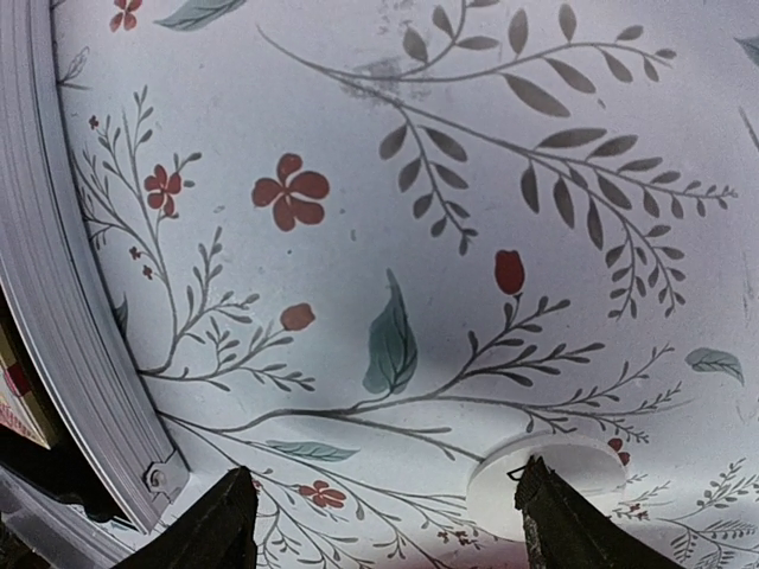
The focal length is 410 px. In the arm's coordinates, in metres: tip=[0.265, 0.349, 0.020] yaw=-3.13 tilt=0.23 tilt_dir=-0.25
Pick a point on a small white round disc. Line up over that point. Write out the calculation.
Small white round disc: pixel (581, 467)
Spot straight below the gripper: (396, 455)
Error right in the picture ≈ 0.052 m
Error up in the picture ≈ 0.000 m
Picture right, in the arm's axes = (cos(yaw), sin(yaw)) = (cos(-3.13), sin(-3.13)) = (-1.000, -0.012)
Picture up, in the arm's axes = (-sin(yaw), cos(yaw)) = (0.012, -1.000)
Move = error right * picture right + error up * picture up = 0.052 * (-1.000, -0.012) + 0.000 * (0.012, -1.000) = (-0.052, -0.001) m
Goal = tip + move = (0.265, 0.349) + (-0.052, -0.001) = (0.213, 0.348) m
Length of the move = sqrt((-0.052)^2 + (-0.001)^2) = 0.052 m
Already lined up (within 0.02 m)? 0.052 >= 0.02, so no
